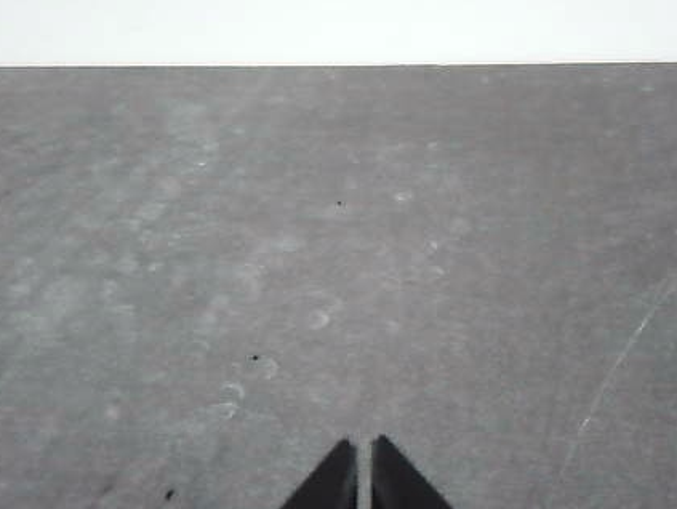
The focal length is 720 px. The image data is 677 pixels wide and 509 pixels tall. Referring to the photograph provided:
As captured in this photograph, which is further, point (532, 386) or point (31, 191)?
point (31, 191)

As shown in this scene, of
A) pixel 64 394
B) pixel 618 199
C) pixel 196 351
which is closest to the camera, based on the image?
pixel 64 394

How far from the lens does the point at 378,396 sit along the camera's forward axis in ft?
1.001

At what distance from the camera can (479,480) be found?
0.263m

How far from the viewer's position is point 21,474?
0.279m

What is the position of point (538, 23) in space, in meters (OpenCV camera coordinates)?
(0.181, -0.209, 0.662)

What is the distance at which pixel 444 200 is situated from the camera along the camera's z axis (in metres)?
0.458

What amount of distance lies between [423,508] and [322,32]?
647 millimetres

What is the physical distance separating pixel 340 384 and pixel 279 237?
13.8 centimetres

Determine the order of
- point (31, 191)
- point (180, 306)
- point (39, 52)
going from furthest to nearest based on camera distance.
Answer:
point (39, 52), point (31, 191), point (180, 306)

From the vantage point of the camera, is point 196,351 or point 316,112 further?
point 316,112

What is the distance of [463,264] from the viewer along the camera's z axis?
392mm

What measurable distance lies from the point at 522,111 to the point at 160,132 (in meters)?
0.289

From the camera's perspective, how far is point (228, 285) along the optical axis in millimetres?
386

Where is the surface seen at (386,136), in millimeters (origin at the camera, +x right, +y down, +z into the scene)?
(37, -89, 551)

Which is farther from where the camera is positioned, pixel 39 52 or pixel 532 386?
pixel 39 52

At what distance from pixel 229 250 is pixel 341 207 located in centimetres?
8.0

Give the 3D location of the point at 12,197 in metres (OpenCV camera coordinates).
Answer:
(-0.217, -0.038, 0.493)

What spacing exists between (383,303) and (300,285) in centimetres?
4.7

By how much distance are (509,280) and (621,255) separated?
0.068 metres

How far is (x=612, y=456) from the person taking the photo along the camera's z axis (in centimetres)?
26.9

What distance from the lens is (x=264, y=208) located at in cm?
46.2

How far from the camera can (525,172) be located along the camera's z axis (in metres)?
0.486
